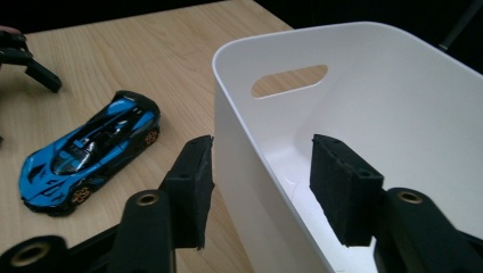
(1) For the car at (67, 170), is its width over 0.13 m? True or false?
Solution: False
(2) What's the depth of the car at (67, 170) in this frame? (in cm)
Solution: About 23.2 cm
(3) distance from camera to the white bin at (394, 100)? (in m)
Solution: About 0.238 m
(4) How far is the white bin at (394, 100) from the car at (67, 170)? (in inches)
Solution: About 12.6 in
